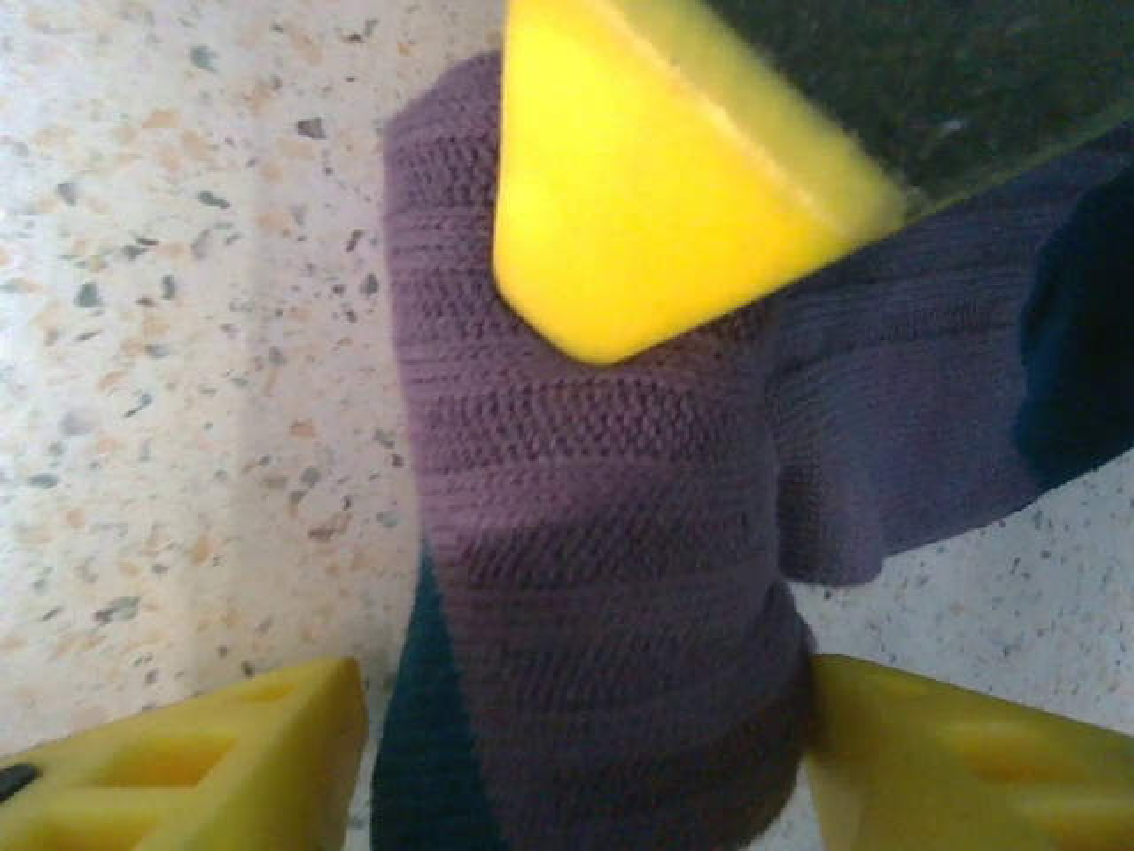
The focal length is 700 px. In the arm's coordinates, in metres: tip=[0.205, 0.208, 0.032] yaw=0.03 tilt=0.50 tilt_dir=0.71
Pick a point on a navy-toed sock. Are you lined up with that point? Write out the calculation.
Navy-toed sock: pixel (583, 513)
Where the gripper would land: (579, 690)
Offset right in the image ≈ -0.007 m
Offset up in the image ≈ 0.030 m
Image right, in the arm's axes = (cos(yaw), sin(yaw)) = (cos(0.03), sin(0.03)) = (1.000, 0.030)
Image up, in the arm's axes = (-sin(yaw), cos(yaw)) = (-0.030, 1.000)
Move = offset right × image right + offset up × image up = -0.007 × (1.000, 0.030) + 0.030 × (-0.030, 1.000) = (-0.008, 0.030) m
New position = tip + move = (0.205, 0.208) + (-0.008, 0.030) = (0.197, 0.238) m
Distance to move = √((-0.008)² + 0.030²) = 0.031 m
Lined up (within 0.02 m)? 0.031 ≥ 0.02, so no
